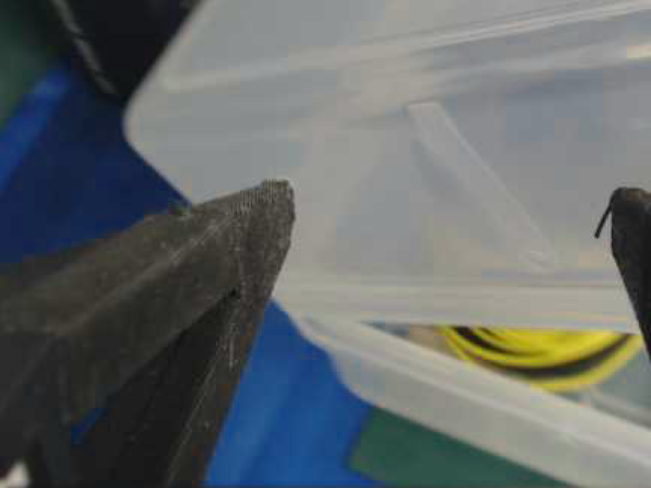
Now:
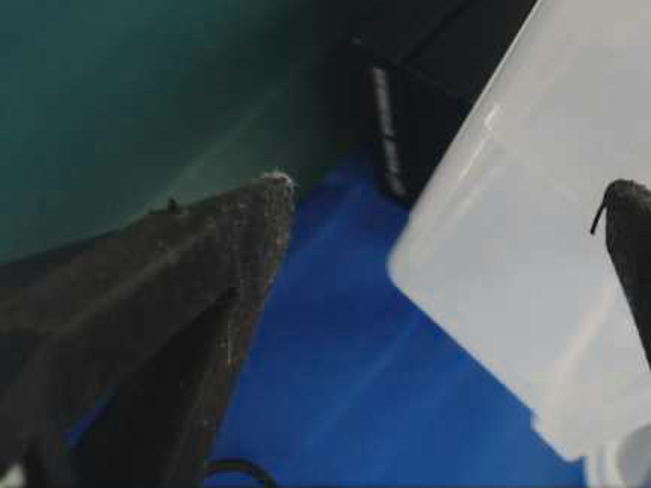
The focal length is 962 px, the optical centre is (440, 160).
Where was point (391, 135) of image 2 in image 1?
[80, 32]
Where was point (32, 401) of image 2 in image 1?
on the gripper
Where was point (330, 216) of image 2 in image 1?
[48, 128]
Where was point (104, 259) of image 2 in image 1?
on the gripper
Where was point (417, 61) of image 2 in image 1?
out of view
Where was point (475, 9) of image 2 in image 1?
out of view
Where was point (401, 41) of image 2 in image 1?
out of view
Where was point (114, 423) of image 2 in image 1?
on the gripper
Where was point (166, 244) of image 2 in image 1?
on the gripper
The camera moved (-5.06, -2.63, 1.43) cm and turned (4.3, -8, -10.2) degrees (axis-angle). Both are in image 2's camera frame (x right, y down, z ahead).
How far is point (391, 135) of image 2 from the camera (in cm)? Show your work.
In image 1: (80, 32)
Lens distortion: small
With the camera's turn undone = (80, 32) rotated by (-4.3, 8, 10.2) degrees = (249, 61)
Disparity in x = 249 - 391 = -142 px
Pixels from centre = 249 - 440 = -191 px
Depth = (focal length · move right - pixels from centre · move ahead) / disparity = (962 · (-5.06) - (-191) · 1.43) / (-142) = (-4867.72 - (-273.13)) / (-142) = -4594.59 / (-142) = 32.4 cm
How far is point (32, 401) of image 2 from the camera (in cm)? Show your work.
In image 1: it moves with the camera, so can't triangulate
Depth by eye ≈ 8.8 cm
